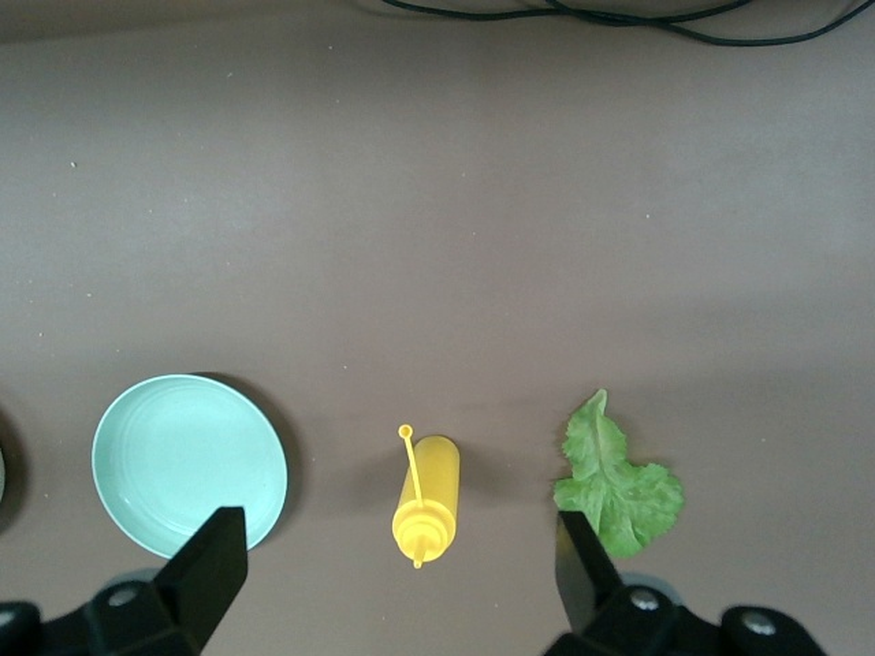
<question>Euclidean distance, fingertips → the green lettuce leaf? A rough figure will do.</question>
<answer>The straight-line distance between the gripper tips and the green lettuce leaf is 416 mm.</answer>
<question>Forward distance along the tool axis, fingertips to the yellow squeeze bottle? A rough figure will do.</question>
<answer>The forward distance from the fingertips along the tool axis to the yellow squeeze bottle is 208 mm.</answer>
<question>left/right distance from the fingertips to the yellow squeeze bottle
A rough figure will do.</question>
<answer>To line the gripper up with the yellow squeeze bottle, it needs to move 1 mm right.</answer>
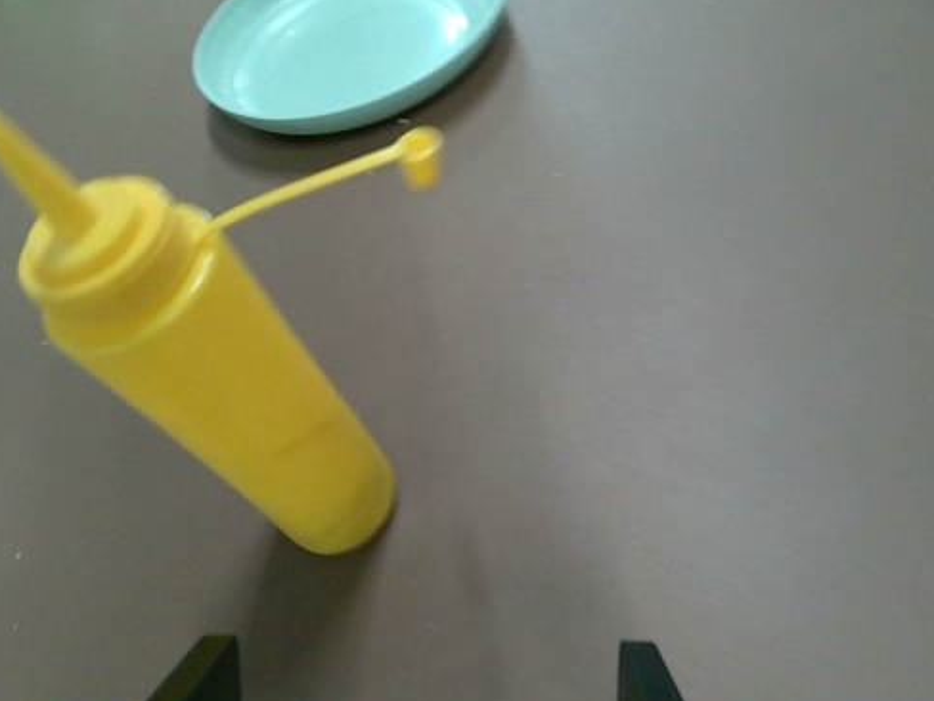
<question>Euclidean distance, fingertips → the yellow squeeze bottle? A rough figure will do.</question>
<answer>The straight-line distance between the gripper tips and the yellow squeeze bottle is 103 mm.</answer>
<question>Forward distance along the tool axis, fingertips to the mint-green plate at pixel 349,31? A rough figure will do.</question>
<answer>The forward distance from the fingertips along the tool axis to the mint-green plate is 333 mm.</answer>
<question>left/right distance from the fingertips to the conical nozzle at pixel 50,190
A rough figure will do.</question>
<answer>To line the gripper up with the conical nozzle at pixel 50,190, it needs to move 79 mm left.</answer>
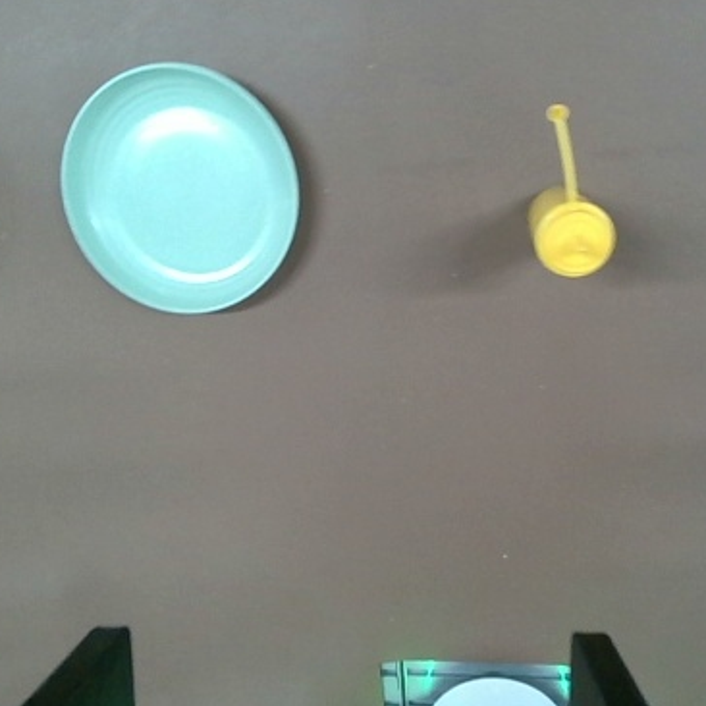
<question>Euclidean distance, fingertips → the yellow squeeze bottle? A rough figure will do.</question>
<answer>The straight-line distance between the gripper tips and the yellow squeeze bottle is 346 mm.</answer>
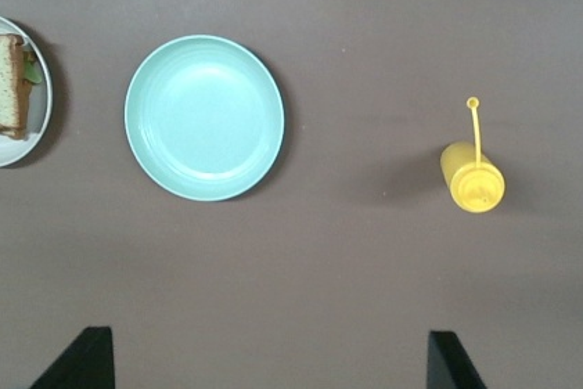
<question>Euclidean distance, fingertips → the yellow squeeze bottle? A rough figure will do.</question>
<answer>The straight-line distance between the gripper tips and the yellow squeeze bottle is 348 mm.</answer>
